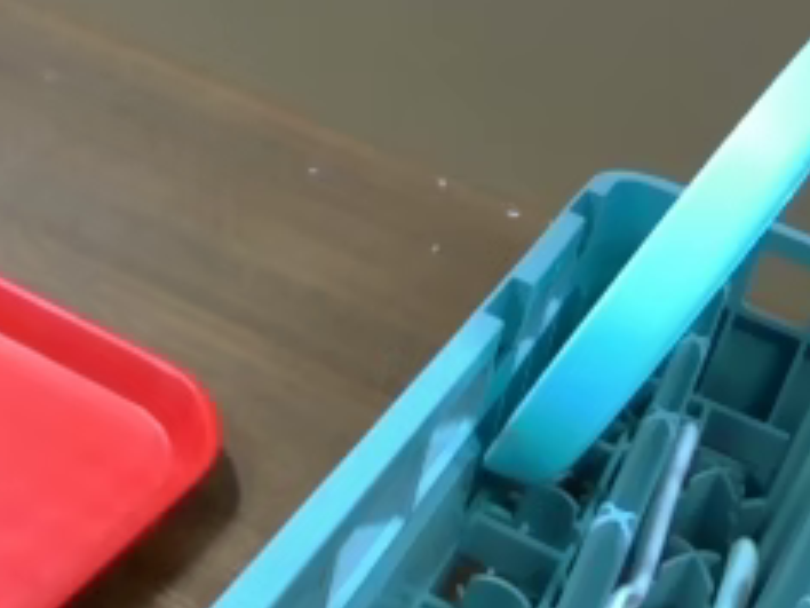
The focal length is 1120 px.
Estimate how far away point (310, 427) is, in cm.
42.5
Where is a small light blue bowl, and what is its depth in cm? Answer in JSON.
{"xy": [701, 242], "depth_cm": 29.5}
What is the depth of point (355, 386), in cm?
45.5
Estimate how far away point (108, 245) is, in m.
0.505
